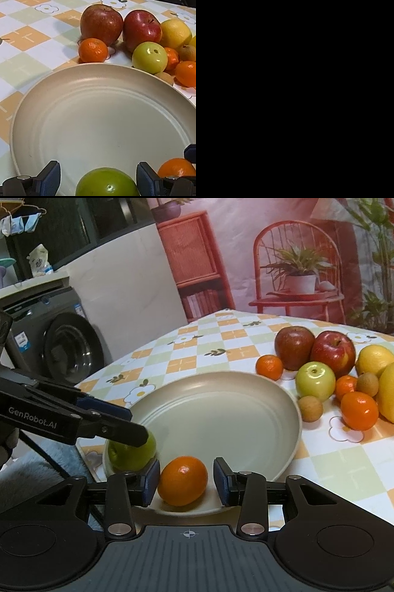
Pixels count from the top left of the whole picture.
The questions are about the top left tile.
Prompt: What is the direct line distance between the surface at (103, 130) and the surface at (21, 2)?
Response: approximately 12.7 inches

Prompt: Now find how far the surface at (167, 65) is from the surface at (60, 157).
Response: approximately 8.0 inches

Prompt: Of the surface at (60, 157) and the surface at (77, 26), which has the smaller depth?
Response: the surface at (60, 157)

Prompt: Which is at a greater distance from the camera, the surface at (21, 2) or the surface at (167, 65)?
Response: the surface at (21, 2)

Prompt: Depth ordering question: the surface at (103, 130) in front of the surface at (16, 114) relative to the camera? Reply YES or NO.
Response: NO

Prompt: Give the depth of the surface at (50, 154) relative to the camera.
Response: approximately 7.8 inches

Prompt: Quick check: how far is the surface at (16, 114) from the surface at (50, 154)?
Response: approximately 1.7 inches

